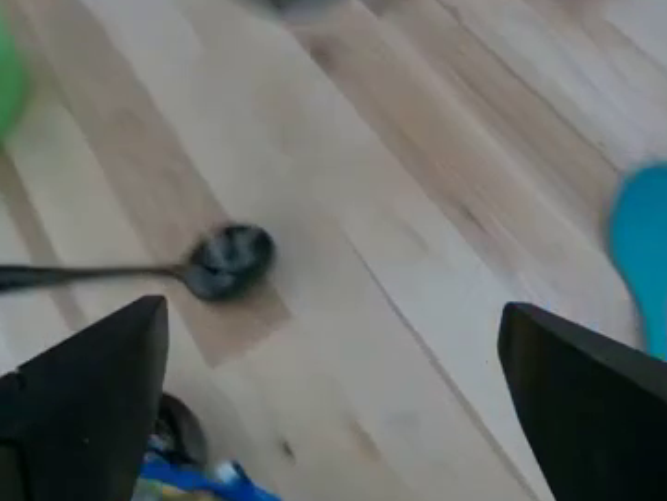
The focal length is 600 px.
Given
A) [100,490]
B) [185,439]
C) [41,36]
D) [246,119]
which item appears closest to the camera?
[100,490]

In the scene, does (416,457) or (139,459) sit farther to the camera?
(416,457)

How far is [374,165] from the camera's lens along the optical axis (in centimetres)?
30.9

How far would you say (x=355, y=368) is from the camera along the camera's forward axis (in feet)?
0.909

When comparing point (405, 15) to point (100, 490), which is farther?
point (405, 15)

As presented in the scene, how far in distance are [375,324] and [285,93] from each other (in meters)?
0.138

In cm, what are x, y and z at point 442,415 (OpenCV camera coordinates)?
(4.6, 7.0, 26.6)

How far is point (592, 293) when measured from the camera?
0.274 m

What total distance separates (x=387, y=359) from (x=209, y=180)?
13.2 centimetres

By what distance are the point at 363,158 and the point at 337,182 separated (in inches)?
0.73

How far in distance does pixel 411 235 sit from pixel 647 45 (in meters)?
0.155

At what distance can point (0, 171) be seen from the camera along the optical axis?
1.114 ft

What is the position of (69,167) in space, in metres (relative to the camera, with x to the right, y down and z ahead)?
(-0.154, -0.048, 0.334)

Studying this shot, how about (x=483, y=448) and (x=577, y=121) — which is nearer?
(x=483, y=448)

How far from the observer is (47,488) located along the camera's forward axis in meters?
0.062

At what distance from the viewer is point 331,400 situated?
274 millimetres

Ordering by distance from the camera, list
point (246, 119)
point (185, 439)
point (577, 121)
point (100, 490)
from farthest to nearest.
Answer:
1. point (246, 119)
2. point (577, 121)
3. point (185, 439)
4. point (100, 490)

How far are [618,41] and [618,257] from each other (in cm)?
11.8

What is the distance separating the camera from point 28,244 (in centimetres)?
32.0

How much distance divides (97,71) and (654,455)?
1.186 ft

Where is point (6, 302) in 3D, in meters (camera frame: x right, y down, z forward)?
(-0.177, 0.028, 0.311)

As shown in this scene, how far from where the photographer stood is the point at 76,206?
0.325 metres

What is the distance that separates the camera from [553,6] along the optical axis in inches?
12.78
